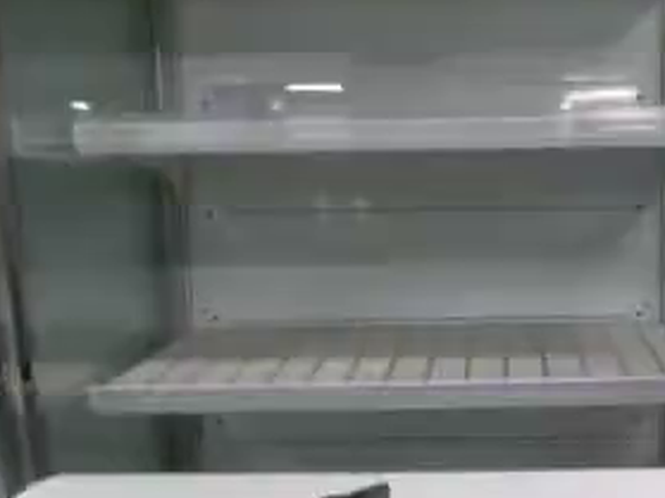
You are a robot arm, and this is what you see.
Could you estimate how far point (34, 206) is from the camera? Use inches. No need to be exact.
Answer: 45 in
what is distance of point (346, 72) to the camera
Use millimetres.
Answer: 1495 mm
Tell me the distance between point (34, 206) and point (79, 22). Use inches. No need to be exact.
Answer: 12 in
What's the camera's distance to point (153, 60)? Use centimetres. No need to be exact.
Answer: 153 cm
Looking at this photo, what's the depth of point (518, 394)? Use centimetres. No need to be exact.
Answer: 107 cm
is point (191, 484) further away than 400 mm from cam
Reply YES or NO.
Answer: YES
